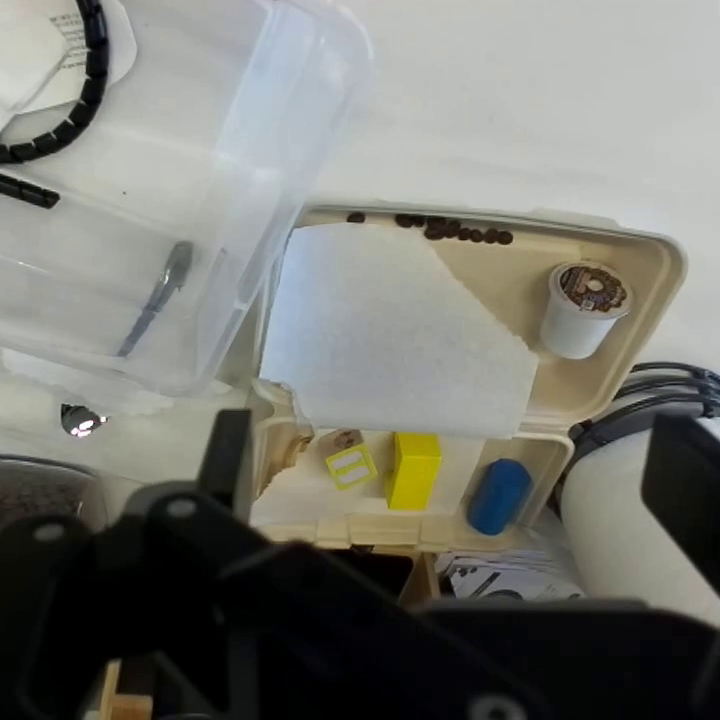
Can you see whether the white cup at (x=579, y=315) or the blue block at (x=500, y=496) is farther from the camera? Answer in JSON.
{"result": "blue block"}

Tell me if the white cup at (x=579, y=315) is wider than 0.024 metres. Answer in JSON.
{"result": true}

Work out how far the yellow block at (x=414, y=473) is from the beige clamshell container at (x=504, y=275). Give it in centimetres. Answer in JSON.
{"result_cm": 15.5}

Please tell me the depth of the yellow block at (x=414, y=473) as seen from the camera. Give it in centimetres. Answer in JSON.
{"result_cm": 52.4}

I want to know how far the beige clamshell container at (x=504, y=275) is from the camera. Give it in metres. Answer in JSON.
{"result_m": 0.464}

